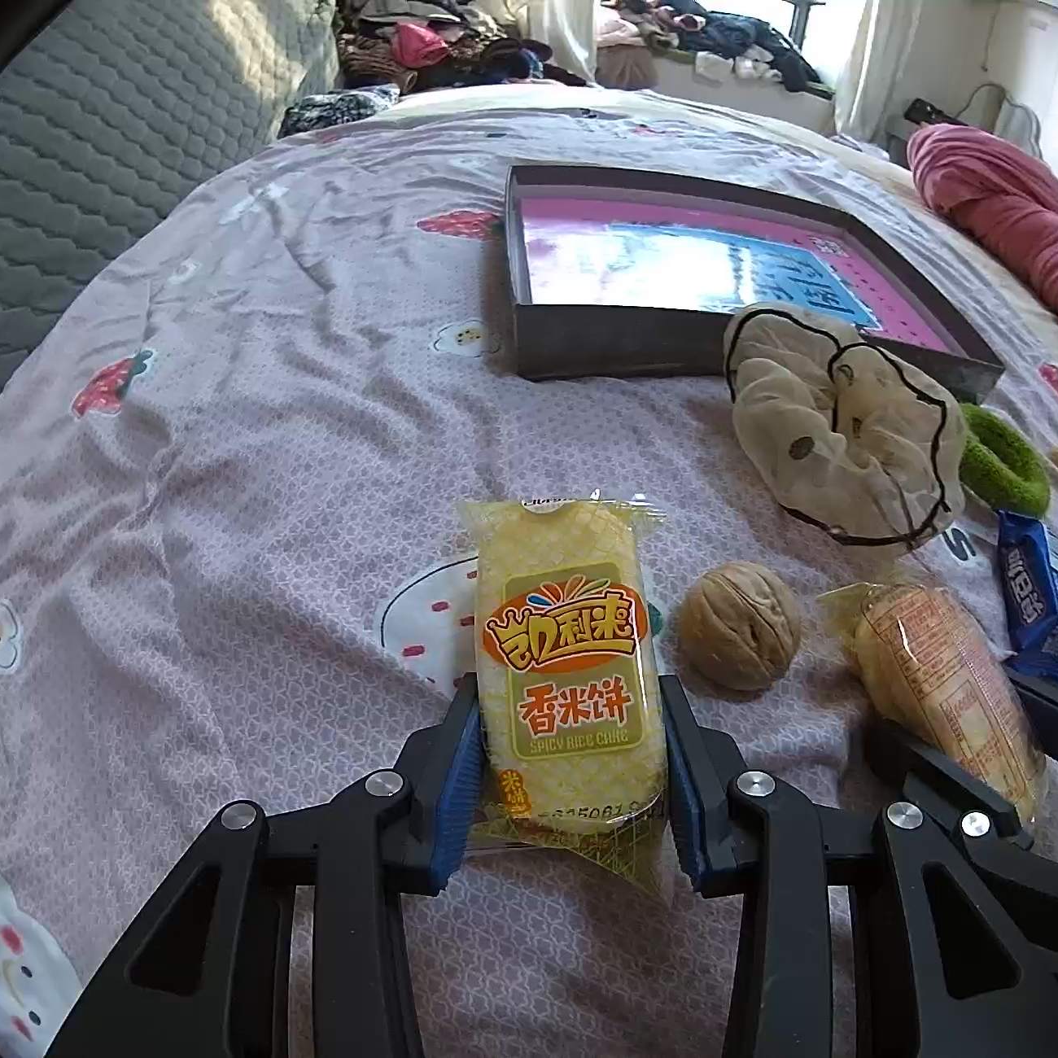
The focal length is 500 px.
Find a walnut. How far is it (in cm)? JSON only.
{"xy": [738, 625], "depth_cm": 12.0}
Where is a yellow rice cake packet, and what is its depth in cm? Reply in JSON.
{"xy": [566, 652], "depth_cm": 10.6}
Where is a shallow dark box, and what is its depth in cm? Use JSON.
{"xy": [583, 334], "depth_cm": 19.2}
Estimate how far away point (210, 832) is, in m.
0.055
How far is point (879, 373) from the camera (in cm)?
15.0
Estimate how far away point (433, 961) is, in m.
0.083
